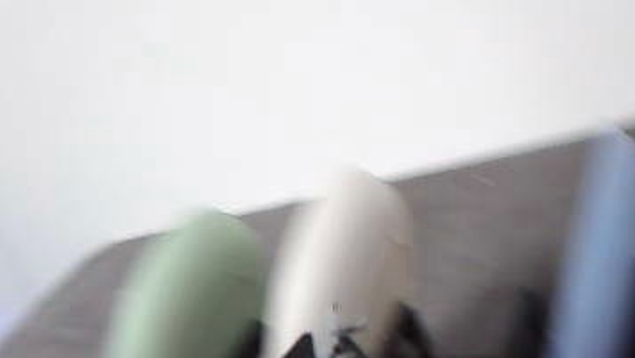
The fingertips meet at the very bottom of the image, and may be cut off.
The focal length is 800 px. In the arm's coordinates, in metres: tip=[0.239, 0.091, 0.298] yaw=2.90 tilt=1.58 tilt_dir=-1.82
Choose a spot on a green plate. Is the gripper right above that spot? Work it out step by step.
Green plate: pixel (181, 337)
Where the gripper would land: below the picture
Gap right in the picture: about -0.166 m
Gap up in the picture: about 0.360 m
Picture right, in the arm's axes = (cos(yaw), sin(yaw)) = (cos(2.90), sin(2.90)) = (-0.971, 0.239)
Picture up, in the arm's axes = (-sin(yaw), cos(yaw)) = (-0.239, -0.971)
Move = gap right * picture right + gap up * picture up = -0.166 * (-0.971, 0.239) + 0.360 * (-0.239, -0.971) = (0.075, -0.389) m
Goal = tip + move = (0.239, 0.091) + (0.075, -0.389) = (0.314, -0.298) m
Distance to move = sqrt(0.075^2 + (-0.389)^2) = 0.396 m
Lined up (within 0.02 m)? 0.396 >= 0.02, so no
